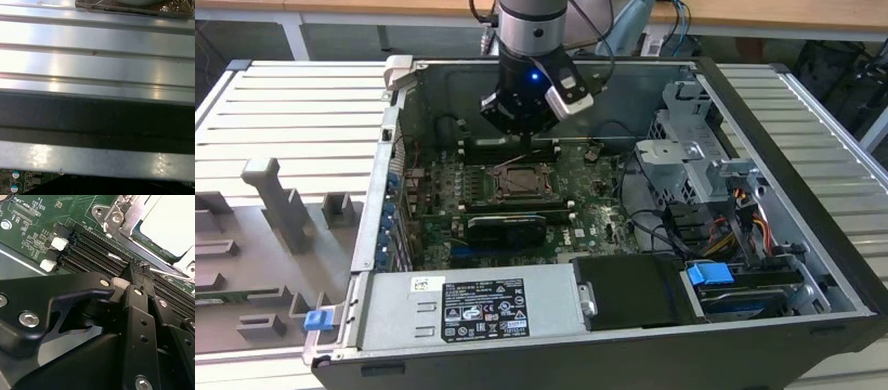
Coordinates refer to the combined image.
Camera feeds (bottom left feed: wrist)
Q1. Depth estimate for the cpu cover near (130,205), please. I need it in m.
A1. About 0.146 m.

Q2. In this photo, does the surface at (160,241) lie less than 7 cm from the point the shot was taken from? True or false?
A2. false

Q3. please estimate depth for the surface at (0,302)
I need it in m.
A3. Approximately 0.074 m.

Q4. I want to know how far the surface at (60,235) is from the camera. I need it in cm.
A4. I'd estimate 15.4 cm.

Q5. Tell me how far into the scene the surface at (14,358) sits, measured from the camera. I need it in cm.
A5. It's roughly 7.0 cm from the lens.

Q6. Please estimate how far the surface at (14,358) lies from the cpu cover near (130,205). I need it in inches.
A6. I'd say 4.6 in.

